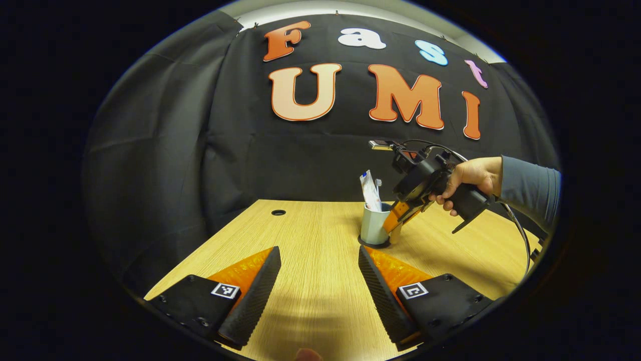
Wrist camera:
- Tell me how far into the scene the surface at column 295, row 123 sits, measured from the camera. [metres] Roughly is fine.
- 0.62 metres
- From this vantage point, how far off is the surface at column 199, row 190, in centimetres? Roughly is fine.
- 50 centimetres
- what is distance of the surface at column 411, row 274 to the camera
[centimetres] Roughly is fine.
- 8 centimetres
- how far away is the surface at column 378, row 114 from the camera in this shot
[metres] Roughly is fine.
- 0.57 metres
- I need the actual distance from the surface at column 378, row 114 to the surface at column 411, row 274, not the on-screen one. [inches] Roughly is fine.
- 26 inches
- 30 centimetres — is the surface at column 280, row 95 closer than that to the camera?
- no
